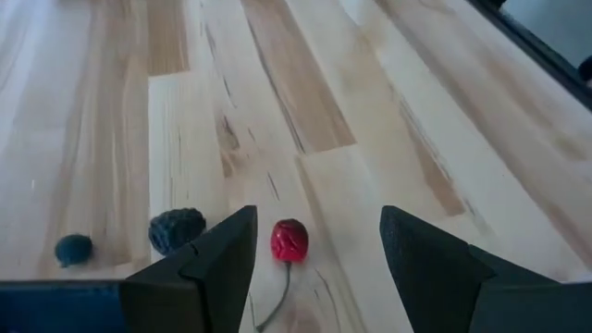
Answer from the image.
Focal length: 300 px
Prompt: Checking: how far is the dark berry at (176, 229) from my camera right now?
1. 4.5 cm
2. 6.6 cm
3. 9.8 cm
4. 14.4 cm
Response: 4

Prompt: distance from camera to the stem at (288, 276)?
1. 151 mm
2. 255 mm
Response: 1

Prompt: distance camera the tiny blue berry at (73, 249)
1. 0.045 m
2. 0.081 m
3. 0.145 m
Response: 3

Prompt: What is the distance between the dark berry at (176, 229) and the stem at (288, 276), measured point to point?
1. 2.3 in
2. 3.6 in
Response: 1

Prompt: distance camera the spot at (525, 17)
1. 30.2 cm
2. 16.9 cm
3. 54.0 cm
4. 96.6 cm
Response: 1

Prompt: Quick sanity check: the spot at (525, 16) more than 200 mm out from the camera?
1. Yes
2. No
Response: 1

